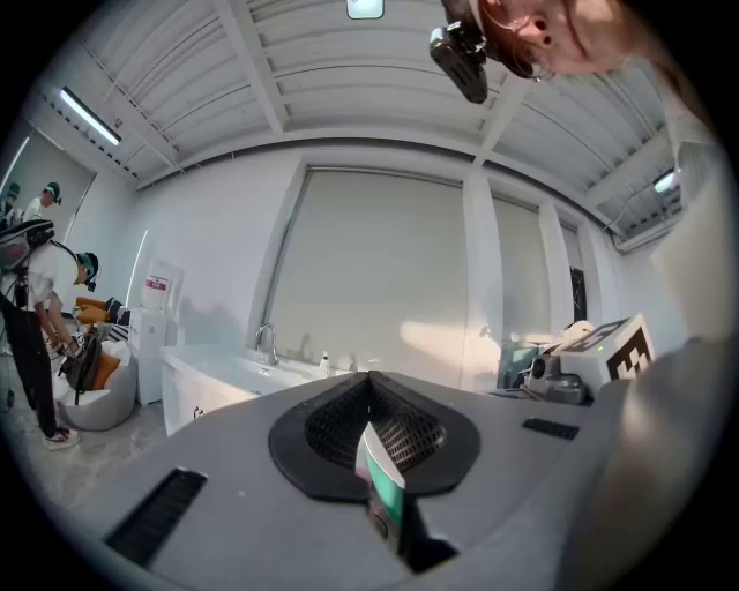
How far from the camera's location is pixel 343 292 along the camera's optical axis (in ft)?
4.150

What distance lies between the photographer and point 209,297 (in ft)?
3.688

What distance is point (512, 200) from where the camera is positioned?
4.785 feet

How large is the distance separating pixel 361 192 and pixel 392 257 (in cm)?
71.2

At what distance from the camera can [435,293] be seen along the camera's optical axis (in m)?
1.265

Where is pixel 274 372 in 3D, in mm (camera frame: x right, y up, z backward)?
(-536, -468, -893)

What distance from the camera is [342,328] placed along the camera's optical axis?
3.968ft

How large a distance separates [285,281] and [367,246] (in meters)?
0.699

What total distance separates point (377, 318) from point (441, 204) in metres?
1.199

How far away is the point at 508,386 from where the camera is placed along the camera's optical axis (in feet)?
3.591

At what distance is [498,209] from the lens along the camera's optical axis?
4.741 feet

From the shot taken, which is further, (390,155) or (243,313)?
(390,155)

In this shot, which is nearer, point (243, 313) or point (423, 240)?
point (243, 313)

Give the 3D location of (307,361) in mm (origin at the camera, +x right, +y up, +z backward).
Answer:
(-416, -497, -1154)

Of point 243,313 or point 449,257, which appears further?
point 449,257

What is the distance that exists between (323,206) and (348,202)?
0.218 meters

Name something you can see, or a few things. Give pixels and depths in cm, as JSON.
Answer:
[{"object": "cabinet", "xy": [219, 373], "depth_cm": 66.8}]

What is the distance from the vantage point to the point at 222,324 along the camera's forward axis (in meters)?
1.074
